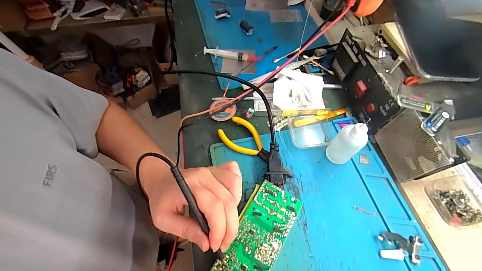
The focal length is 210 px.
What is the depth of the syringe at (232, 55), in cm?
43.0
